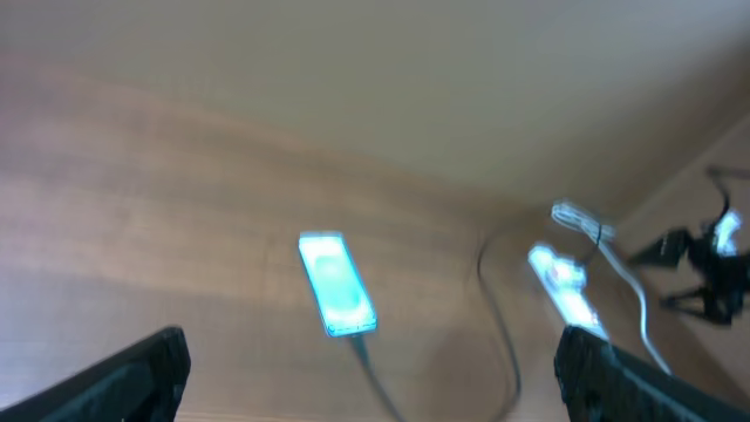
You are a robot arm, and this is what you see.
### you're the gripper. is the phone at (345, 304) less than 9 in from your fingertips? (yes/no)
No.

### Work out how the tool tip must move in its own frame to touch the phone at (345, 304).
1.5 in to the left / 9.5 in down / 12.1 in forward.

